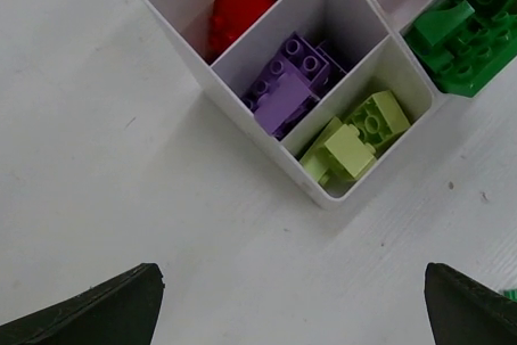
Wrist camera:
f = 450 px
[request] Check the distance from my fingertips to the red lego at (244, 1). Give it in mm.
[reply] 192
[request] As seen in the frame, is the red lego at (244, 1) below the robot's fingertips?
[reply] no
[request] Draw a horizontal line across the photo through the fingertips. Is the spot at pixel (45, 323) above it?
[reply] no
